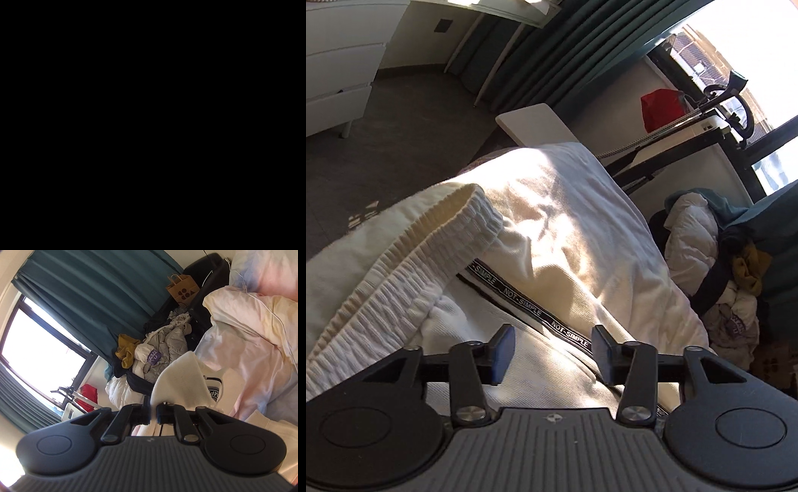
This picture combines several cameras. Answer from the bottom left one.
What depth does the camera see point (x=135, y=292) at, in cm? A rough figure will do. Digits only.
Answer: 136
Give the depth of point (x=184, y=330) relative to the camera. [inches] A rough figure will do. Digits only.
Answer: 41
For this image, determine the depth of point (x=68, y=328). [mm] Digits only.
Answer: 1162
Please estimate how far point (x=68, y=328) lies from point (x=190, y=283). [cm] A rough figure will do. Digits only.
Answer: 127
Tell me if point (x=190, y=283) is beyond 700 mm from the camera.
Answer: Yes
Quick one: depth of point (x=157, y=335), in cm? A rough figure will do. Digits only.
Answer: 104
